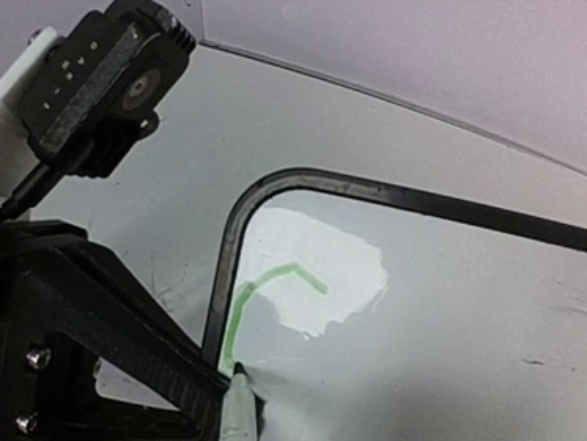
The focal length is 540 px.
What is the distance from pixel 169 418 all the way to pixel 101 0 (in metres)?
0.618

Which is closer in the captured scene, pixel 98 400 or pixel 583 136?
pixel 98 400

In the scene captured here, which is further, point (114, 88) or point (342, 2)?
point (342, 2)

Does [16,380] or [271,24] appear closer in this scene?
[16,380]

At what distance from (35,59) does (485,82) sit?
528mm

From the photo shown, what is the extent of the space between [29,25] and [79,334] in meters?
0.556

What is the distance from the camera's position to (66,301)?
128 millimetres

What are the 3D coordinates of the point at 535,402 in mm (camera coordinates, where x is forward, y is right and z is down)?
(131, 66, 48)

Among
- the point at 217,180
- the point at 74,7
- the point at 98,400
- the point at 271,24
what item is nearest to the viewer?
the point at 98,400

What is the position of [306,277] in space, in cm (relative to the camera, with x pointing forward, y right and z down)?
(14.2, 0.3, 1.5)

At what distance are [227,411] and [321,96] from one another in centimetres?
52.9

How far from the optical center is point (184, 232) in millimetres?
425

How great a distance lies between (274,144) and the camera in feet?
1.743

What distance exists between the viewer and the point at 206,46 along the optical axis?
31.61 inches

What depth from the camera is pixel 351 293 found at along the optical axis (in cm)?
14.0

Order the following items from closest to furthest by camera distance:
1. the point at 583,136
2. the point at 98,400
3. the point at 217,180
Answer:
the point at 98,400, the point at 217,180, the point at 583,136

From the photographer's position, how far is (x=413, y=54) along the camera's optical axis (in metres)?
0.603

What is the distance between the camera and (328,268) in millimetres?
141

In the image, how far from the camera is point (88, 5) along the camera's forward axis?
610 millimetres

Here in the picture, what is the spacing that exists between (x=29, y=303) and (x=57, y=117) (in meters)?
0.049

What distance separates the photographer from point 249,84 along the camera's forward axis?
63.9 centimetres

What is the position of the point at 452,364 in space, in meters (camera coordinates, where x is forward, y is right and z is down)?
(0.135, 0.042, 0.037)

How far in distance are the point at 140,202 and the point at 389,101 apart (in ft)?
1.016
